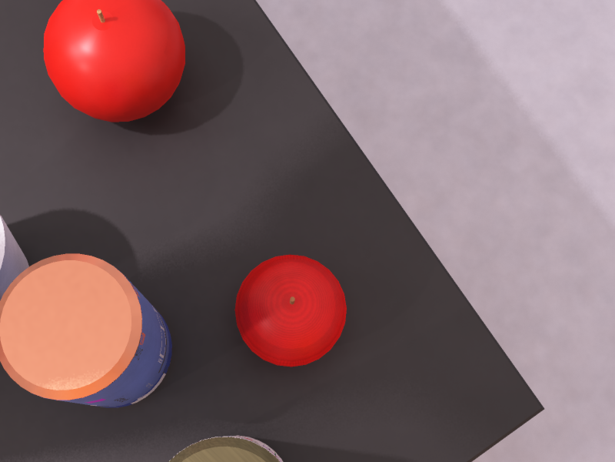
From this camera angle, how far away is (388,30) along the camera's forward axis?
1.301 metres

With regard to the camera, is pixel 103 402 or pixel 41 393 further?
pixel 103 402

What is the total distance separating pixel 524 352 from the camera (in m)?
1.183

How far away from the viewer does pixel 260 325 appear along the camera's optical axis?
0.431 metres

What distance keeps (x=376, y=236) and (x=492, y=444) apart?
0.141m

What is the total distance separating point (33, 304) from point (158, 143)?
0.176 meters

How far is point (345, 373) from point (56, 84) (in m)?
0.239

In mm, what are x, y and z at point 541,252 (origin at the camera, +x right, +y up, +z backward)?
(356, -32, -1222)

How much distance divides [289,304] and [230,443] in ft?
0.321

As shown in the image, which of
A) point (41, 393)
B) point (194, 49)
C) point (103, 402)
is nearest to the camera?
point (41, 393)

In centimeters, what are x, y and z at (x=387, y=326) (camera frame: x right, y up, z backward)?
(4.9, -5.8, -48.6)

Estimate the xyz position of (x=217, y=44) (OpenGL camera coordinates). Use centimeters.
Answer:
(-5.9, 12.2, -52.7)

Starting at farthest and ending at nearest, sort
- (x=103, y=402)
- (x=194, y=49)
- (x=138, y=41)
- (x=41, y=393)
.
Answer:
1. (x=194, y=49)
2. (x=138, y=41)
3. (x=103, y=402)
4. (x=41, y=393)

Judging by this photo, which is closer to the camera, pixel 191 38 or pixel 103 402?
pixel 103 402

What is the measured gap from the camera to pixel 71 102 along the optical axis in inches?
18.38

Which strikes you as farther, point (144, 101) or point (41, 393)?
point (144, 101)

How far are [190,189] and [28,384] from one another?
0.602 feet

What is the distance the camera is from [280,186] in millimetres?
505

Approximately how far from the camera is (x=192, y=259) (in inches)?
19.33

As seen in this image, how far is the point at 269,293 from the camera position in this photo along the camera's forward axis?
16.97 inches

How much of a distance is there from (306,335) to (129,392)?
96mm

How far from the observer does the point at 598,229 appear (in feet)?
4.049

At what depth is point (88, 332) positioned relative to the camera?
357mm
